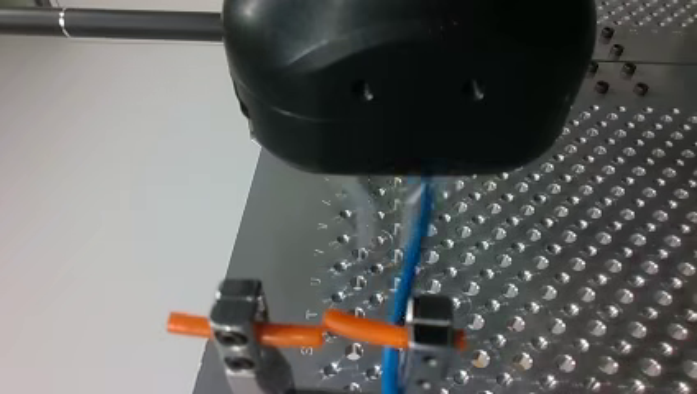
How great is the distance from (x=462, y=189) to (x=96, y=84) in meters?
0.31

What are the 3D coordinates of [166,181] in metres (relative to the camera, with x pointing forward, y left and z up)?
(0.338, 0.126, 0.021)

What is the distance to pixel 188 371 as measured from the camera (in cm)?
23.9

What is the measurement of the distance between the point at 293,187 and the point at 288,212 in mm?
22

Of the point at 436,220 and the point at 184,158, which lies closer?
the point at 436,220

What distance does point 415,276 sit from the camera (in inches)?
10.65

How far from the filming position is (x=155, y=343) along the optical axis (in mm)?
251

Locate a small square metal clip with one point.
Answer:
(429, 324)

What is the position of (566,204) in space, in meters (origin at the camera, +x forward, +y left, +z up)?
(0.310, -0.131, 0.005)

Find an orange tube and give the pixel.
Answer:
(362, 327)

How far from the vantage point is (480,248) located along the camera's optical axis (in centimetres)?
29.0

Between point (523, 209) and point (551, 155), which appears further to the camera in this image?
point (551, 155)

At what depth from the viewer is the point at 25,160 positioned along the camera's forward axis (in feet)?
1.15

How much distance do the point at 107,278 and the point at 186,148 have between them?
0.12 m

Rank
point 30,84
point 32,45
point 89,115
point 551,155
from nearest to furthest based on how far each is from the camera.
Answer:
point 551,155
point 89,115
point 30,84
point 32,45

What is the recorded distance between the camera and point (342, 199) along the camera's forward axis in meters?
0.31

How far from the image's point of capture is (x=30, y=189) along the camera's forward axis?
331 mm

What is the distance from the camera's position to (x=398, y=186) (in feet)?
1.05

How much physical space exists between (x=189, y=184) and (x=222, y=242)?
61 mm
